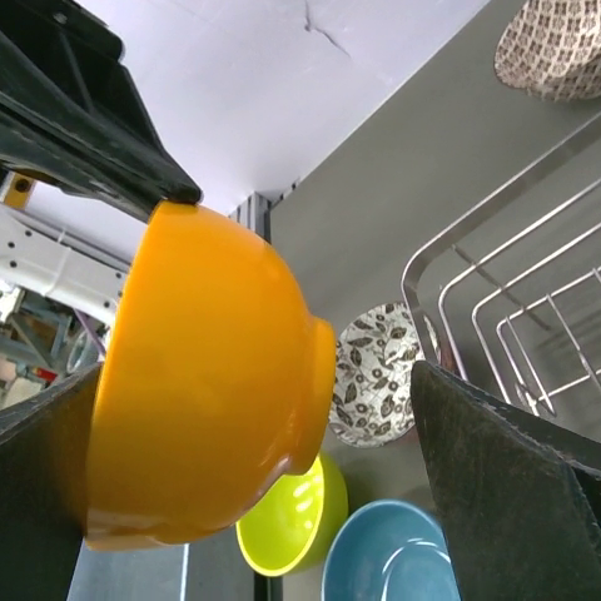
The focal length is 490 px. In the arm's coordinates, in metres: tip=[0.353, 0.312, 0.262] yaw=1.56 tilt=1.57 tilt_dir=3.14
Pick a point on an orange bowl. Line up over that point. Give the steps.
Orange bowl: at (213, 406)
Where the gripper would land: (585, 523)
Offset right in the image ≈ 0.011 m, ignoring height (the point only appears left of the landing spot because of the viewpoint)
Offset up in the image ≈ -0.025 m, ignoring height (the point only appears above the landing spot because of the viewpoint)
Image right, in the arm's axes = (cos(yaw), sin(yaw)) = (cos(1.56), sin(1.56)) = (0.011, 1.000)
Image up, in the arm's axes = (-sin(yaw), cos(yaw)) = (-1.000, 0.011)
Move = offset right * image right + offset up * image up = 0.011 * (0.011, 1.000) + (-0.025) * (-1.000, 0.011) = (0.025, 0.011) m
Goal = tip + move = (0.353, 0.312) + (0.025, 0.011) = (0.378, 0.323) m
Distance to move = sqrt(0.025^2 + 0.011^2) = 0.027 m
Lined up already (within 0.02 m)? 0.027 >= 0.02, so no
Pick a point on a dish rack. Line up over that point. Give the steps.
Dish rack: at (549, 293)
Where the gripper would land: (585, 523)
Offset right in the image ≈ 0.034 m, ignoring height (the point only appears left of the landing spot because of the viewpoint)
Offset up in the image ≈ 0.150 m
Image right, in the arm's axes = (cos(yaw), sin(yaw)) = (cos(1.56), sin(1.56)) = (0.011, 1.000)
Image up, in the arm's axes = (-sin(yaw), cos(yaw)) = (-1.000, 0.011)
Move = offset right * image right + offset up * image up = 0.034 * (0.011, 1.000) + 0.150 * (-1.000, 0.011) = (-0.150, 0.036) m
Goal = tip + move = (0.353, 0.312) + (-0.150, 0.036) = (0.203, 0.348) m
Distance to move = sqrt((-0.150)^2 + 0.036^2) = 0.154 m
Lined up already (within 0.02 m)? 0.154 >= 0.02, so no
